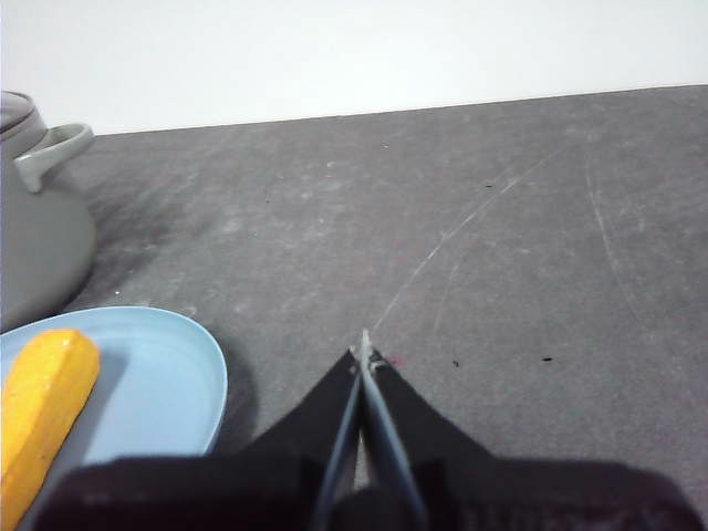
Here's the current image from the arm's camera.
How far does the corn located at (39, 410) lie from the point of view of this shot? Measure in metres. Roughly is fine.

around 0.25 m

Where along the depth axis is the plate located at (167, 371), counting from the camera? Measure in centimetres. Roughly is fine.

around 31 cm

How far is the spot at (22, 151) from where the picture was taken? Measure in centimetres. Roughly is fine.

around 33 cm

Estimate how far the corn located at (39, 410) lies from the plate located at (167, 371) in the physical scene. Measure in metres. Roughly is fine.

around 0.07 m

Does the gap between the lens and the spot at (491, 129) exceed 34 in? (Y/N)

N

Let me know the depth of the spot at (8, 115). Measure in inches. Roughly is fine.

around 15 in

